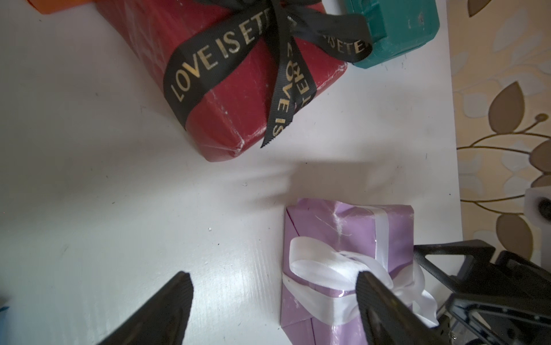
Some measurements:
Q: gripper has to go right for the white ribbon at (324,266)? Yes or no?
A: Yes.
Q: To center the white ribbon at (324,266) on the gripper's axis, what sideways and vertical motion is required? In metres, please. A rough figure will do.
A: Move the gripper 0.04 metres to the right and 0.03 metres down.
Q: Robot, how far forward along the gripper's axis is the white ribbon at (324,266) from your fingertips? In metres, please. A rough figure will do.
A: Around 0.03 metres to go.
